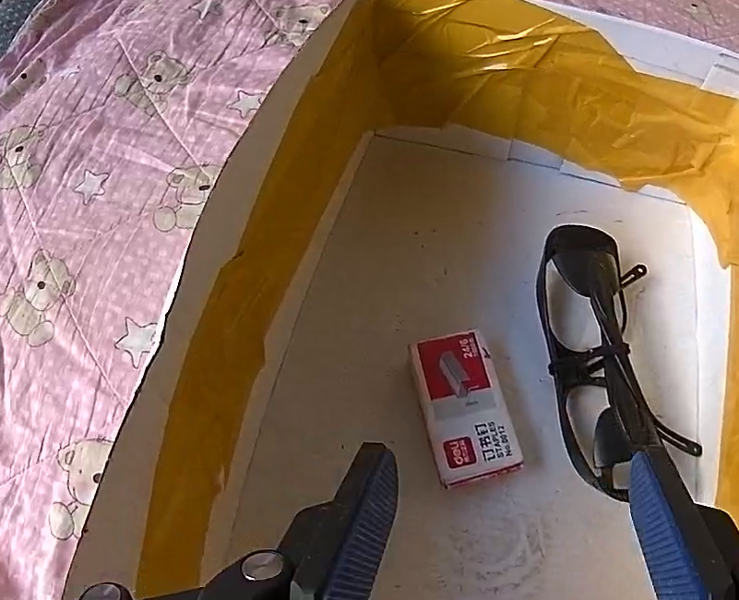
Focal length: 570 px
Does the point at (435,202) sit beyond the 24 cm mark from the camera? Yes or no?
Yes
